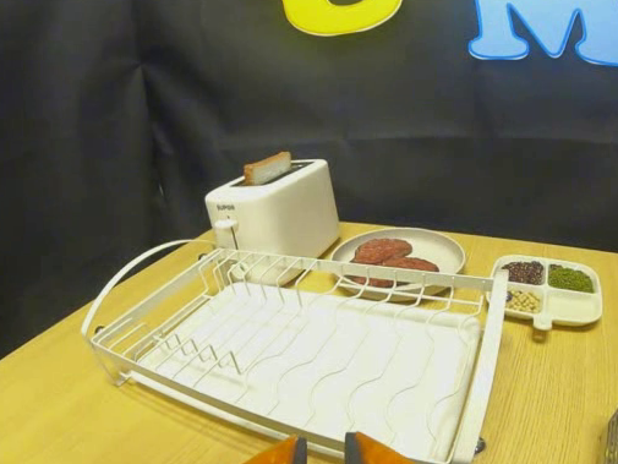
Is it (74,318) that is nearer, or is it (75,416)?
(75,416)

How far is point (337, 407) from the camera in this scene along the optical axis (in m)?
0.328

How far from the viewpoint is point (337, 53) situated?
74.7 centimetres

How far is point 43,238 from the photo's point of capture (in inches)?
29.86

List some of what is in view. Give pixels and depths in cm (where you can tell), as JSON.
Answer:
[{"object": "white toaster", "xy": [274, 206], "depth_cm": 53.6}, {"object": "wooden table", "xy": [59, 437], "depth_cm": 32.6}, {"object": "white wire dish rack", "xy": [293, 351]}]

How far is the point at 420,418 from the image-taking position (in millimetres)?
293

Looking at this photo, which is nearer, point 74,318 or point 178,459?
point 178,459

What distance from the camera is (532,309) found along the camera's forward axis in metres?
0.413

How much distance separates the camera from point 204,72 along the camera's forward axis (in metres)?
0.872

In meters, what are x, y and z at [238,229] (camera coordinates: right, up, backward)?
(-0.095, 0.005, -0.530)

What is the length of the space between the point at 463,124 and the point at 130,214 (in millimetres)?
795

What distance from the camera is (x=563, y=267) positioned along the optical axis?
0.494 meters

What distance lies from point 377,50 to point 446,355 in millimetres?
653

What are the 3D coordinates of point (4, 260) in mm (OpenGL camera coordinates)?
(-660, -41, -683)

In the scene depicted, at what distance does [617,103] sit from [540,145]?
190 mm

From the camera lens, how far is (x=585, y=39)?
51.0 cm

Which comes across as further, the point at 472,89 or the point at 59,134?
the point at 59,134

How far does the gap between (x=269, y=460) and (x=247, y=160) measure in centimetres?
86.1
